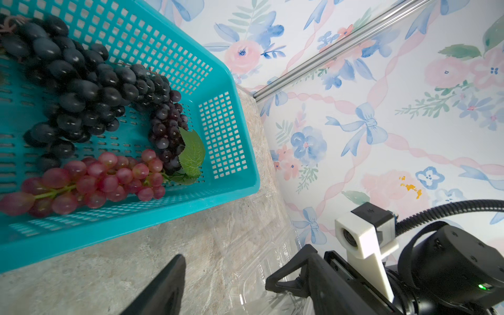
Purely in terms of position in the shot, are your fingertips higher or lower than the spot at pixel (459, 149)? lower
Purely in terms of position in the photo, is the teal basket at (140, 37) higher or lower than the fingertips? higher
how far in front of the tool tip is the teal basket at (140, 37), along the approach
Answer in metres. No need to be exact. about 0.24m
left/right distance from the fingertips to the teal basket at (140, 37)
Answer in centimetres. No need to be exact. left: 15cm
